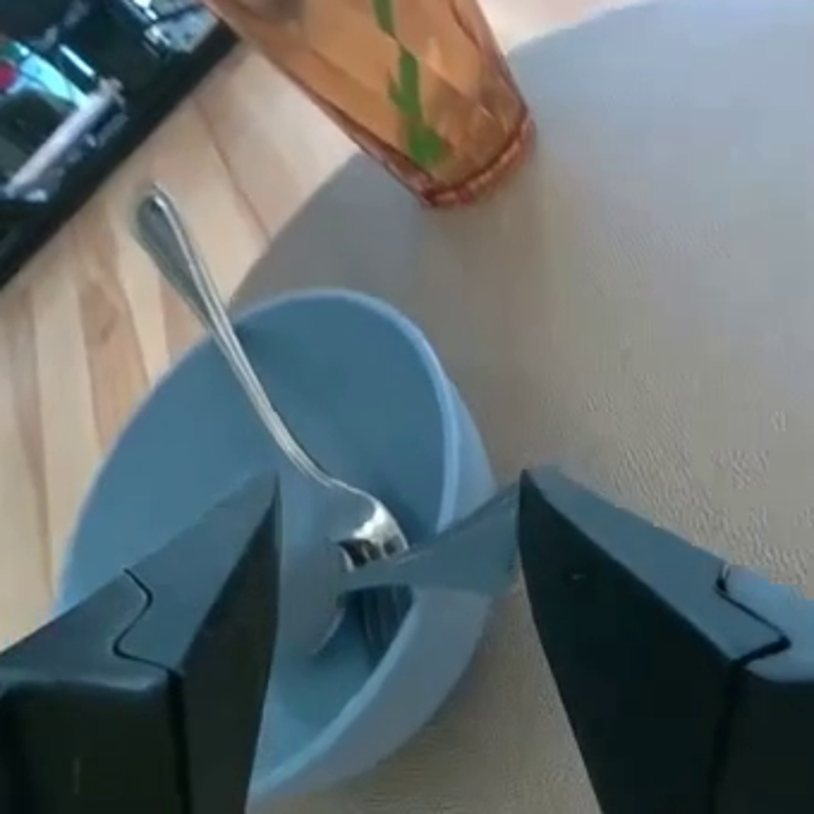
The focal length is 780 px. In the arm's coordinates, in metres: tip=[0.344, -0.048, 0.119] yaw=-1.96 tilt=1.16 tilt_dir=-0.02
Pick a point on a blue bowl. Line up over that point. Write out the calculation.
Blue bowl: at (343, 360)
Spot straight below the gripper: (726, 714)
Error right in the picture ≈ -0.071 m
Error up in the picture ≈ 0.110 m
Picture right, in the arm's axes = (cos(yaw), sin(yaw)) = (cos(-1.96), sin(-1.96)) = (-0.379, -0.925)
Picture up, in the arm's axes = (-sin(yaw), cos(yaw)) = (0.925, -0.379)
Move = error right × picture right + error up × picture up = -0.071 × (-0.379, -0.925) + 0.110 × (0.925, -0.379) = (0.129, 0.024) m
Target = tip + move = (0.344, -0.048) + (0.129, 0.024) = (0.473, -0.024) m
Distance to move = √(0.129² + 0.024²) = 0.131 m
Lined up to begin with (within 0.02 m)? 0.131 ≥ 0.02, so no
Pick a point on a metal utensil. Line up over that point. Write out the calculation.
Metal utensil: at (372, 537)
Spot straight below the gripper: (726, 714)
Error right in the picture ≈ -0.084 m
Error up in the picture ≈ 0.064 m
Picture right, in the arm's axes = (cos(yaw), sin(yaw)) = (cos(-1.96), sin(-1.96)) = (-0.379, -0.925)
Picture up, in the arm's axes = (-sin(yaw), cos(yaw)) = (0.925, -0.379)
Move = error right × picture right + error up × picture up = -0.084 × (-0.379, -0.925) + 0.064 × (0.925, -0.379) = (0.091, 0.053) m
Target = tip + move = (0.344, -0.048) + (0.091, 0.053) = (0.435, 0.005) m
Distance to move = √(0.091² + 0.053²) = 0.105 m
Lined up to begin with (within 0.02 m)? 0.105 ≥ 0.02, so no
